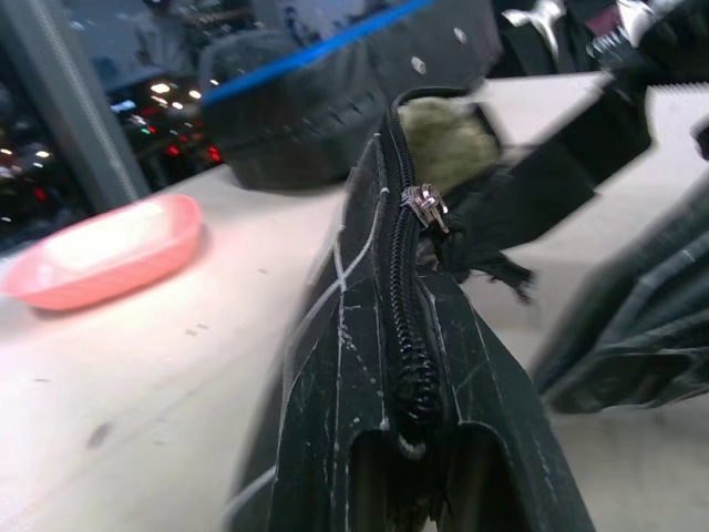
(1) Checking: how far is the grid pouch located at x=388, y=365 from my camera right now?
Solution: Estimated at 2.5 inches.
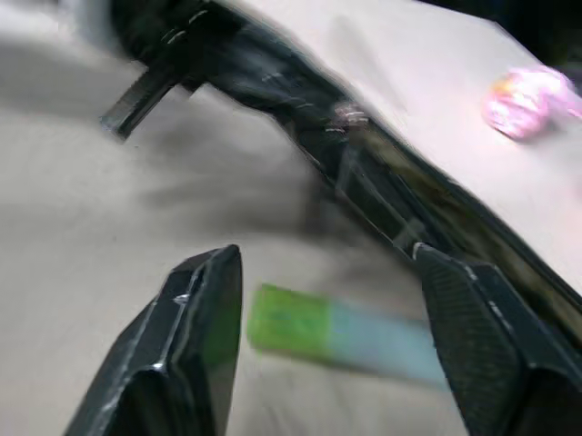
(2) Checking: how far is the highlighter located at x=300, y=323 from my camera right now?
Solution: Estimated at 6.3 inches.
